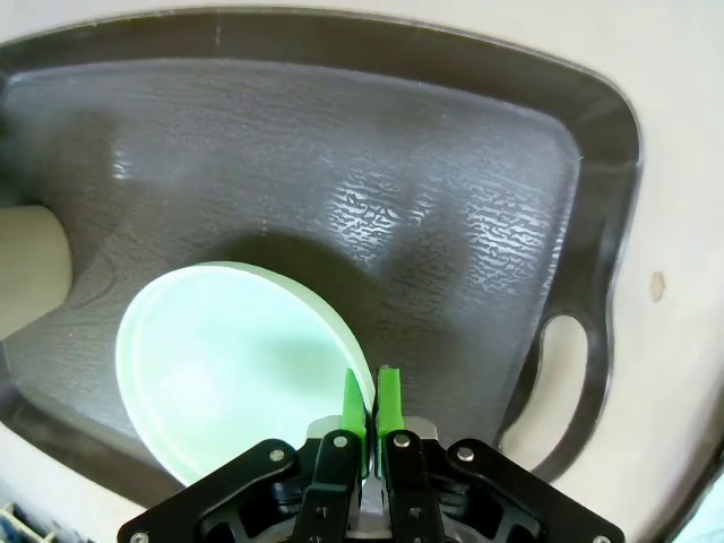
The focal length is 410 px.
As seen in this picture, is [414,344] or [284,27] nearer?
[284,27]

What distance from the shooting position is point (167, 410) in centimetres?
16.7

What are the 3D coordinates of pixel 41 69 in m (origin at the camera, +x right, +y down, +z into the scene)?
(-0.198, -0.129, 0.172)

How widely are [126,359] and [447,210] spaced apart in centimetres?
15.2

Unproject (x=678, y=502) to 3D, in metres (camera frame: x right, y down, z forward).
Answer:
(0.228, 0.162, 0.204)

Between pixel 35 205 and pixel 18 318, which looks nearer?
pixel 18 318

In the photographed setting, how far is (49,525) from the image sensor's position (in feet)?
1.02

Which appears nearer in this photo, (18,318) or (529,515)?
(529,515)

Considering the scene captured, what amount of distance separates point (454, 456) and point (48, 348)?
271 millimetres

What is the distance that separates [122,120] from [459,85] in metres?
0.17

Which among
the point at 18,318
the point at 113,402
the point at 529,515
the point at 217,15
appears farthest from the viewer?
the point at 113,402

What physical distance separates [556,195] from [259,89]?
0.14m

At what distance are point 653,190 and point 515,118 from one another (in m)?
0.08

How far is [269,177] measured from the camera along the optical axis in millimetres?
176

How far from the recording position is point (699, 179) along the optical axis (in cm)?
15.3

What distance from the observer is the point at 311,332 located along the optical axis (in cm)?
15.1

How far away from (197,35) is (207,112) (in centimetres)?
3.7

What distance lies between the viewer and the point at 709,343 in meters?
0.17

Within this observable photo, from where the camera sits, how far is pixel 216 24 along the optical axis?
0.466 feet

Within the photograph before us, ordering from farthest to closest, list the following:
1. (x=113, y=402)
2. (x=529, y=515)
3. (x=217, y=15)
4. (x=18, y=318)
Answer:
(x=113, y=402) > (x=18, y=318) > (x=217, y=15) > (x=529, y=515)

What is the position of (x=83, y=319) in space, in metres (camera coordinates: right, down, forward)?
(-0.172, 0.024, 0.211)

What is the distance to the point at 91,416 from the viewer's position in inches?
9.23

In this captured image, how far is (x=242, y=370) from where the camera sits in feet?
0.54
